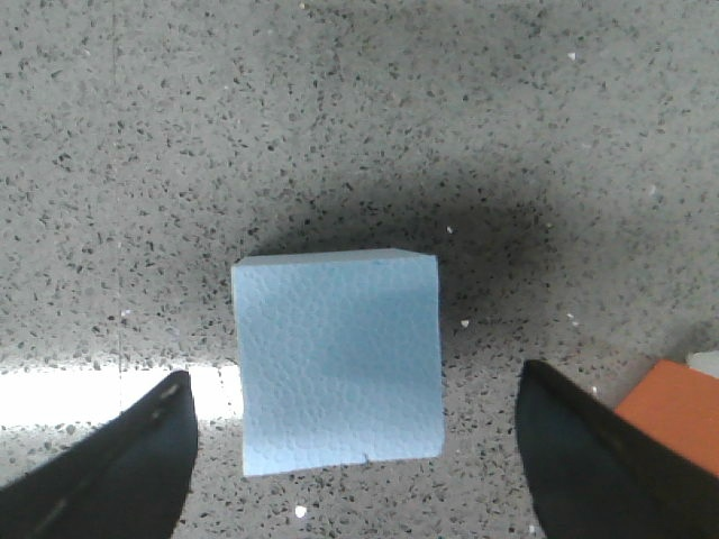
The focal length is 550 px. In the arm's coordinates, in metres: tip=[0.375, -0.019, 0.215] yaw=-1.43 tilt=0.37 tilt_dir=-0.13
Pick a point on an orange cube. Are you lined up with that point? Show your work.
Orange cube: at (672, 416)
Going straight down, the gripper lands at: (353, 367)
Error right in the image ≈ 0.121 m
Error up in the image ≈ -0.029 m
Image right, in the arm's axes = (cos(yaw), sin(yaw)) = (cos(-1.43), sin(-1.43)) = (0.140, -0.990)
Image up, in the arm's axes = (-sin(yaw), cos(yaw)) = (0.990, 0.140)
Move = error right * image right + error up * image up = 0.121 * (0.140, -0.990) + (-0.029) * (0.990, 0.140) = (-0.012, -0.124) m
Target = tip + move = (0.375, -0.019) + (-0.012, -0.124) = (0.363, -0.143) m
Length of the move = sqrt((-0.012)^2 + (-0.124)^2) = 0.125 m
Lined up (within 0.02 m)? 0.125 >= 0.02, so no
